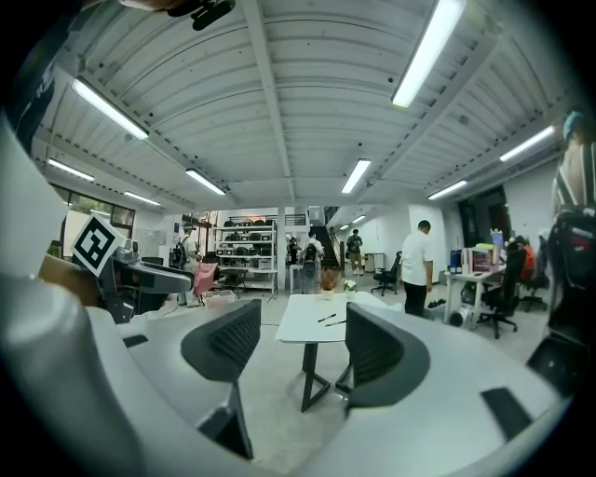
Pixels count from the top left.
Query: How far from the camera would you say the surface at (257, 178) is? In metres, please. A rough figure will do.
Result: 3.13 metres
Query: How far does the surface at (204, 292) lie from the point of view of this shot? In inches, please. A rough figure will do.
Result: 101 inches
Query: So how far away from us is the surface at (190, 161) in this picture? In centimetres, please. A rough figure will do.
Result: 219 centimetres
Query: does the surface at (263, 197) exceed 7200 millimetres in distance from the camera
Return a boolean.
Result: False
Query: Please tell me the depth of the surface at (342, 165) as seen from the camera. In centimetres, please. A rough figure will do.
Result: 262 centimetres
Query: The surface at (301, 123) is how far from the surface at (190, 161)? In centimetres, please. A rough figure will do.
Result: 225 centimetres
